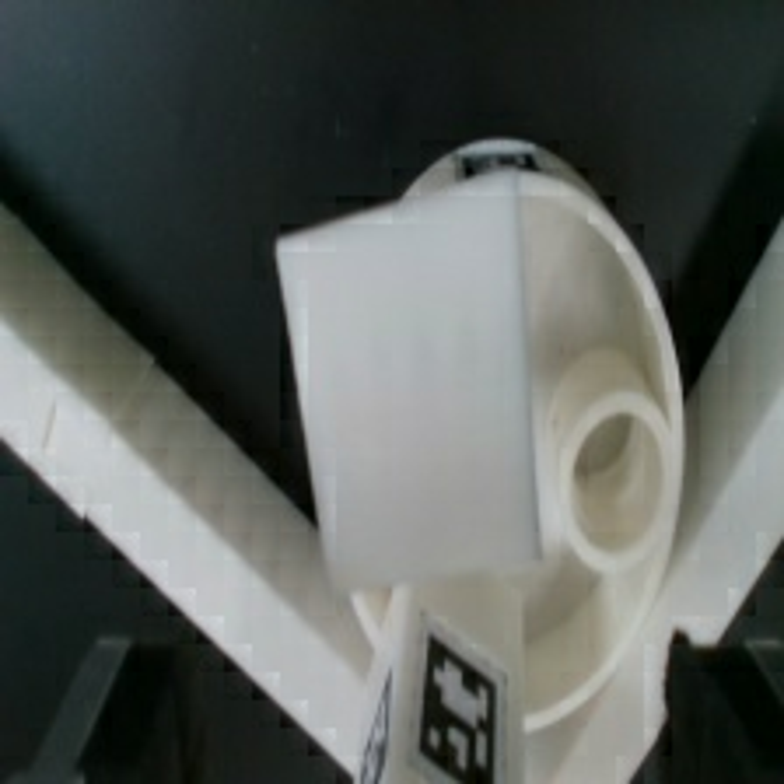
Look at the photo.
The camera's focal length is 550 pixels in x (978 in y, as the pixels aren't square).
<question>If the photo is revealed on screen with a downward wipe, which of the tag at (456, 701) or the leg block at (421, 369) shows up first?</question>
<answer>The leg block.</answer>
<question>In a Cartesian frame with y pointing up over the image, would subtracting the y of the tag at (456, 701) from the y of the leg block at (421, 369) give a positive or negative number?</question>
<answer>Positive.</answer>
